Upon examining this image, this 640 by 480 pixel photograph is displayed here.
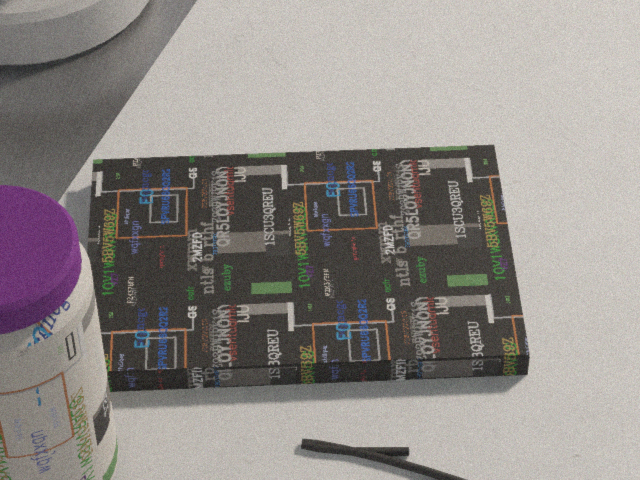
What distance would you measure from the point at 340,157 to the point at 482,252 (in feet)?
0.297

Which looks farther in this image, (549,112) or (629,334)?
(549,112)

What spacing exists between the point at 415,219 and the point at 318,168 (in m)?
0.057

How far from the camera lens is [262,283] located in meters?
0.785

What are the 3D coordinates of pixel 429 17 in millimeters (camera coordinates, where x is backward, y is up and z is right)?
(-934, 120, 59)

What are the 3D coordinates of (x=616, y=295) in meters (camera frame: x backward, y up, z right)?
(-0.796, -0.025, 0.136)

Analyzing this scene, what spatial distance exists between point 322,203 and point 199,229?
6.0 cm

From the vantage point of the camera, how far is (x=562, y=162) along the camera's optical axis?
0.857 m

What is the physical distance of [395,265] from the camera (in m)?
0.792

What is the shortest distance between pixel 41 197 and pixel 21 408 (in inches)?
3.11

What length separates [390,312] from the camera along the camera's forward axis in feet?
2.534

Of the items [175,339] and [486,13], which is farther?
[486,13]

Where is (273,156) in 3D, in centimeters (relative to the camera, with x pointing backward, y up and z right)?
(-84.2, 4.0, -2.3)

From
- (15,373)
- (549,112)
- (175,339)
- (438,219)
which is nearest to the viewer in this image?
(15,373)

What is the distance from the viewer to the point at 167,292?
782mm

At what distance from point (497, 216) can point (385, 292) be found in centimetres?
7.2

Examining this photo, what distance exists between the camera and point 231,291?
0.782 m

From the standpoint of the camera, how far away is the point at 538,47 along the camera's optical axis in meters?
0.917

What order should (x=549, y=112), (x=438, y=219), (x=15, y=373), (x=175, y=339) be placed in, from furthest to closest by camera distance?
(x=549, y=112) > (x=438, y=219) > (x=175, y=339) > (x=15, y=373)

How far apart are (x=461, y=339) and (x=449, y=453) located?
54 millimetres

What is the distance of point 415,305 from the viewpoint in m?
0.775

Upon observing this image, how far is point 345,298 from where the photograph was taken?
778mm
